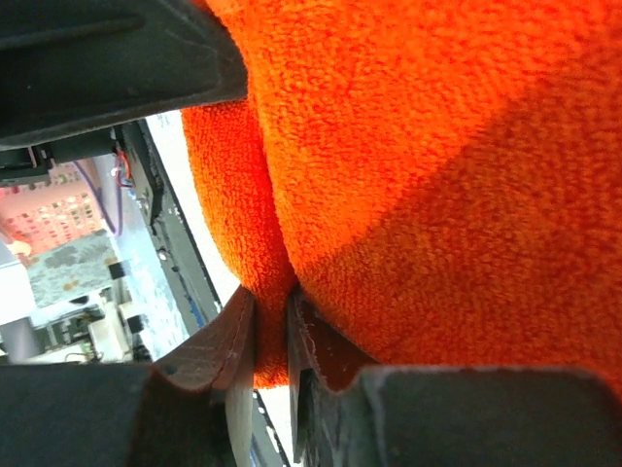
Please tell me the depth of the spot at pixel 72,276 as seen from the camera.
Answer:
Estimated at 2.026 m.
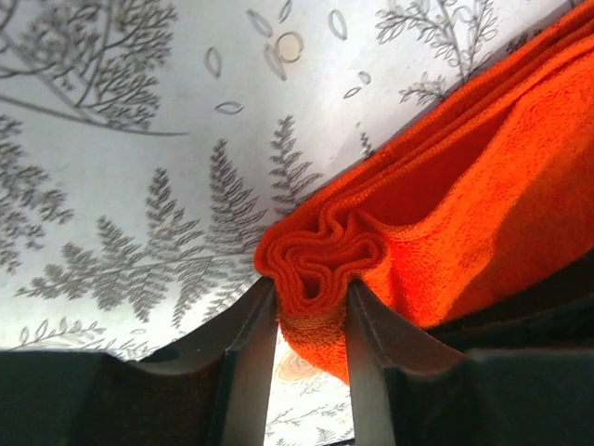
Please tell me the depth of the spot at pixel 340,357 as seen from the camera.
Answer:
Estimated at 0.144 m.
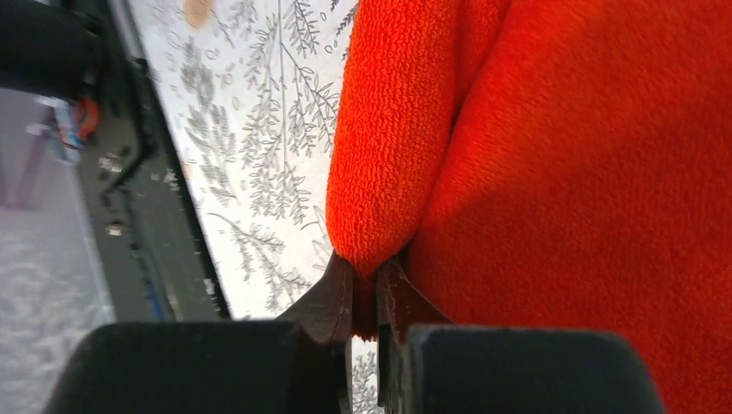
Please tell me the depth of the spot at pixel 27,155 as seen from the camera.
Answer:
Estimated at 0.364 m.
